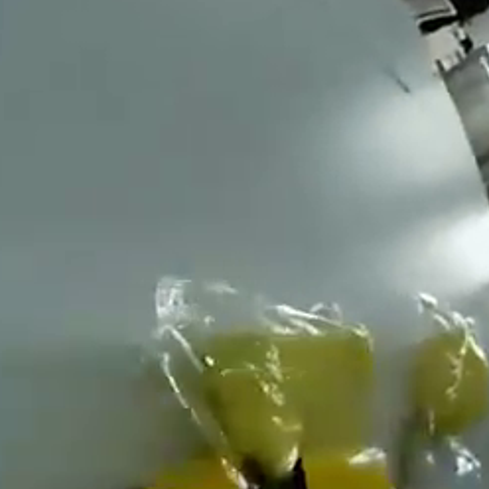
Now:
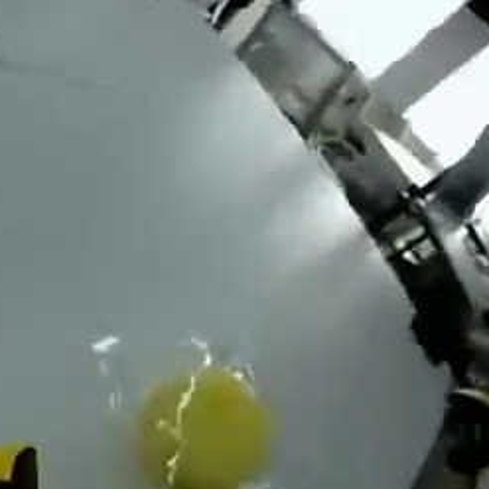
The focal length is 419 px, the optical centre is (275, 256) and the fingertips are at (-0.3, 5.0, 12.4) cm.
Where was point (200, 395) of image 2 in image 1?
[469, 349]
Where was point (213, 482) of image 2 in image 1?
[465, 418]
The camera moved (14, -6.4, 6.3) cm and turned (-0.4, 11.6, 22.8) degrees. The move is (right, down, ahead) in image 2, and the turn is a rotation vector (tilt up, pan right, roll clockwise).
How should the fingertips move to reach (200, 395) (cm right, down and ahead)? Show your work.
Same point in image 1: (469, 349)
Lens distortion: too large to triangulate
Depth by eye ≈ 23.0 cm
Right of the camera ≈ -4.4 cm
Down from the camera ≈ 8.0 cm
Offset = (right, down, depth) − fingertips = (-4.4, 8.0, 23.0) − (-0.3, 5.0, 12.4) = (-4.1, 3.0, 10.6) cm
Between the fingers? no
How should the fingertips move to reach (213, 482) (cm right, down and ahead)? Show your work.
Same point in image 1: (465, 418)
Lens distortion: too large to triangulate
Depth by eye ≈ 20.6 cm
Right of the camera ≈ -3.4 cm
Down from the camera ≈ 12.5 cm
Offset = (right, down, depth) − fingertips = (-3.4, 12.5, 20.6) − (-0.3, 5.0, 12.4) = (-3.1, 7.5, 8.2) cm
Between the fingers? no
